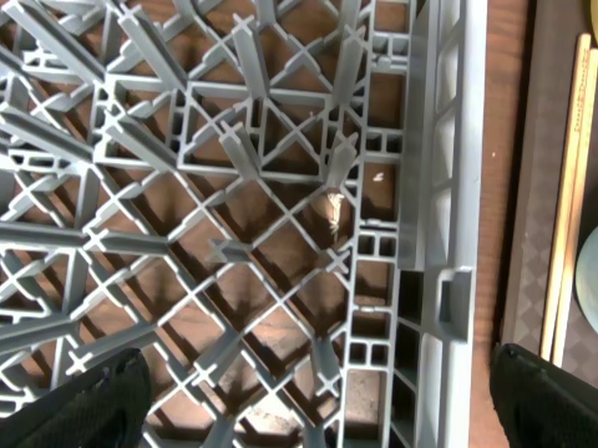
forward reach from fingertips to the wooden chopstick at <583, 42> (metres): 0.239
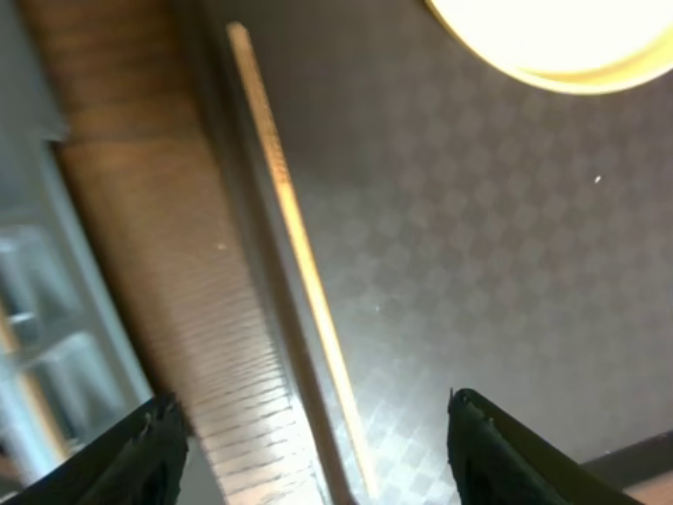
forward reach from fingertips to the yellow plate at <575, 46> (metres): 0.177
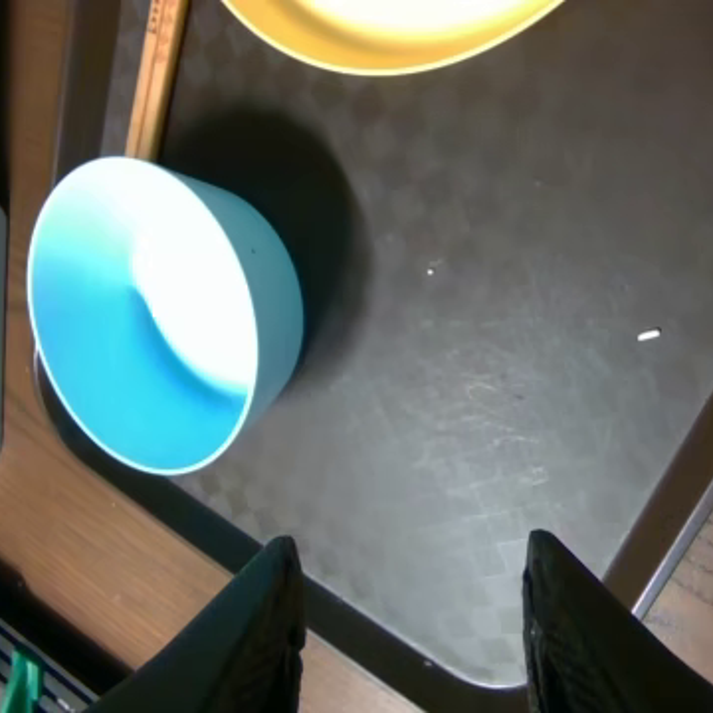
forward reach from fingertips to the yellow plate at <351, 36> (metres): 0.172
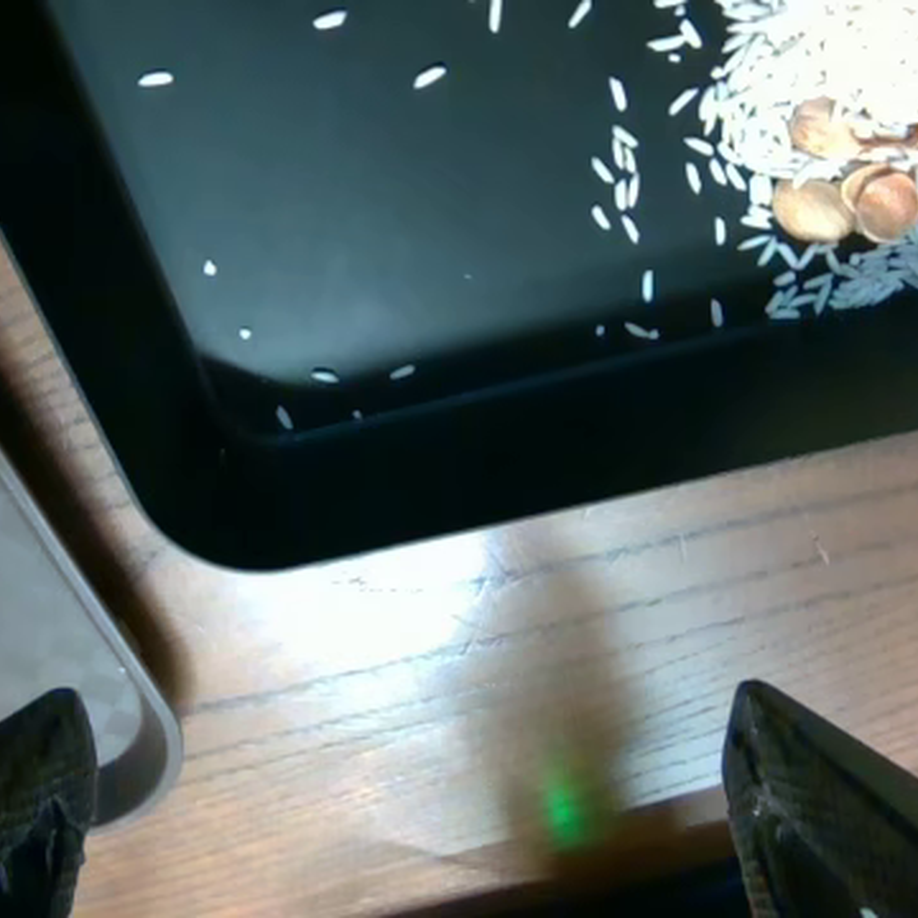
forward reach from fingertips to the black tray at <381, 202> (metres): 0.113
